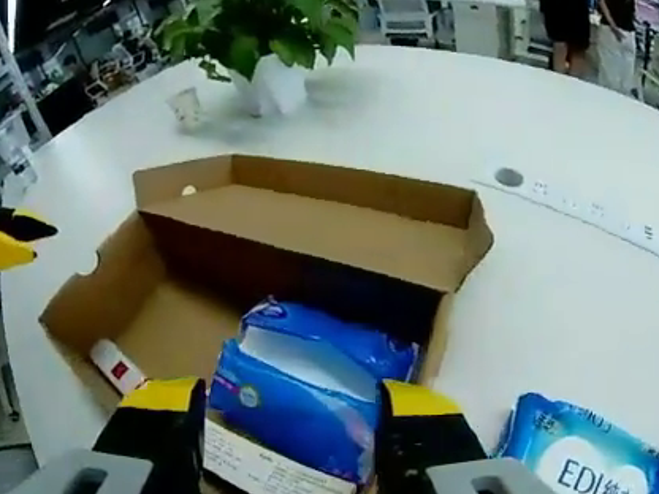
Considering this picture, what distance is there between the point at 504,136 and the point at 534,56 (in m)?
2.696

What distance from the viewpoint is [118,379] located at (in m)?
0.226

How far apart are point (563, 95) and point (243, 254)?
2.416 ft

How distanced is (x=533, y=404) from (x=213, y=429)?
0.647ft

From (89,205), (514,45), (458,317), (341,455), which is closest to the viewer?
(341,455)

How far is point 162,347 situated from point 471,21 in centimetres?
315.6

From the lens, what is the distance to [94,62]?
377.3 cm

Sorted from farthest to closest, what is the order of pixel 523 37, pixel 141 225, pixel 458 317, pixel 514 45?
1. pixel 514 45
2. pixel 523 37
3. pixel 141 225
4. pixel 458 317

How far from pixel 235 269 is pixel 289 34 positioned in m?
0.428

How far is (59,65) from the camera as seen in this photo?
351.5 cm

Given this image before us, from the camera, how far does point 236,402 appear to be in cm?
19.2

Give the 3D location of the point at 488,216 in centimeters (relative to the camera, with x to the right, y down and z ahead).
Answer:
(17.9, -3.2, 34.5)

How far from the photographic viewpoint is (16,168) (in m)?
0.632

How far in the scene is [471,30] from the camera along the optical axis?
2.299 meters

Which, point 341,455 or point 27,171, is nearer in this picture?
point 341,455

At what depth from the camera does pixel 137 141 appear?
688 millimetres

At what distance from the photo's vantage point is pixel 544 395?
203mm

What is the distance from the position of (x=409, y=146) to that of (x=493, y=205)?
0.165m

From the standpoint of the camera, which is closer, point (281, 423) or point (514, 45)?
point (281, 423)

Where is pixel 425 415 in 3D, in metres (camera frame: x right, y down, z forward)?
(0.027, 0.046, 0.081)

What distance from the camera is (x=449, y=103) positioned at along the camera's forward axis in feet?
1.830

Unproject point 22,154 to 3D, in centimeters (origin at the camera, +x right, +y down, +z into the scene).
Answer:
(-88.4, -26.0, 64.2)

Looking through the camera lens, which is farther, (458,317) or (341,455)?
(458,317)
